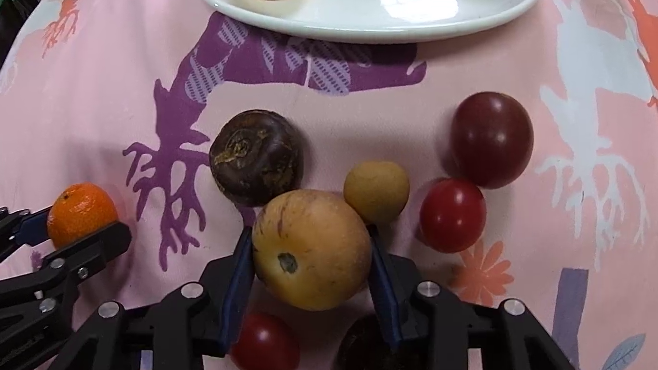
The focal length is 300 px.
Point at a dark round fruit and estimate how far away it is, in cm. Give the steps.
Position in the image: (255, 156)
Endpoints: (214, 179), (298, 134)
Size in pixels = √((298 − 214)² + (179 − 134)²) = 95 px
True size ≈ 4.1 cm
Distance from the camera = focal length × true size ÷ size in pixels = 300 × 4.1 ÷ 95 = 12.9 cm
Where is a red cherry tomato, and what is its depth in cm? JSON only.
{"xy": [453, 212], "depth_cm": 10.1}
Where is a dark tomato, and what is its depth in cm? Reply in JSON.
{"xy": [266, 351], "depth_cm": 9.7}
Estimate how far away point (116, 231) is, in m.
0.126
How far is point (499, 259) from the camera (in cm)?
11.0
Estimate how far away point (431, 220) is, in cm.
10.5
